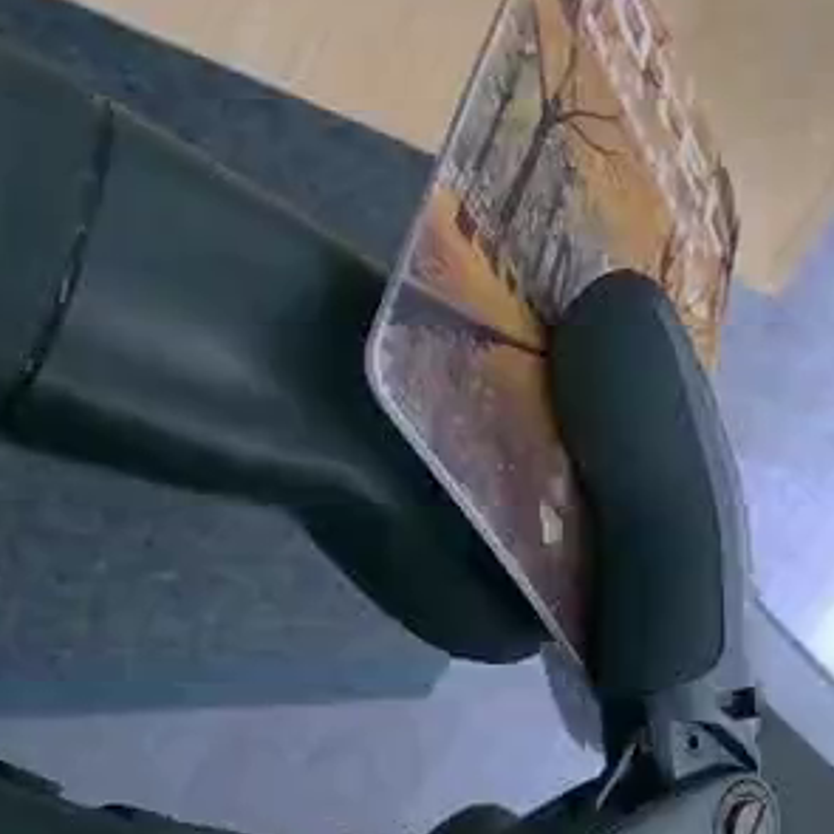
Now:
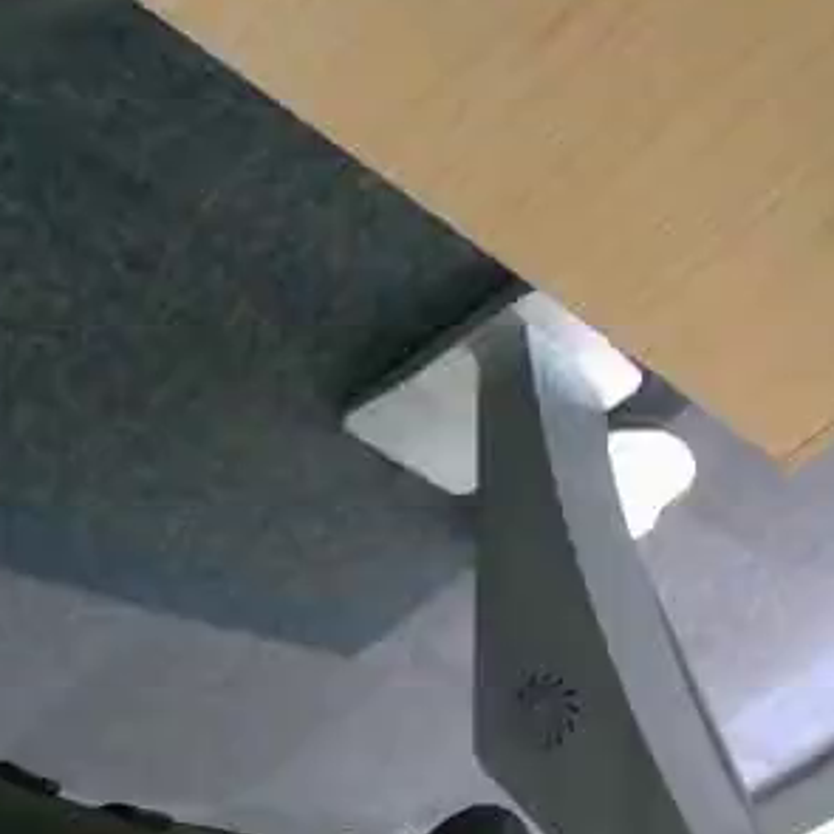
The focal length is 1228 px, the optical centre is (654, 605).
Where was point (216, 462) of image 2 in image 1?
[232, 539]
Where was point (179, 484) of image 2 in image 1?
[205, 573]
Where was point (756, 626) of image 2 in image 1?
[806, 542]
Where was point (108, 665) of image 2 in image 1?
[199, 772]
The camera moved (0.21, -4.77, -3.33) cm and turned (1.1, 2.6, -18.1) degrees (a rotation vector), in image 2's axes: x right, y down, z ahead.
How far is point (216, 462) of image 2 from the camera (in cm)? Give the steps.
In image 1: (232, 539)
Lens distortion: small
Corrected for the turn = (232, 539) rotated by (-1.1, -2.6, 18.1) degrees = (209, 423)
Parallax in y = 423 - 462 = -39 px
Pixels from centre = 423 - 605 = -182 px
Depth = (focal length · move down - pixels from centre · move ahead) / parallax = (1228 · (-4.77) - (-182) · (-3.33)) / (-39) = (-5857.56 - 606.06) / (-39) = -6463.62 / (-39) = 165.7 cm
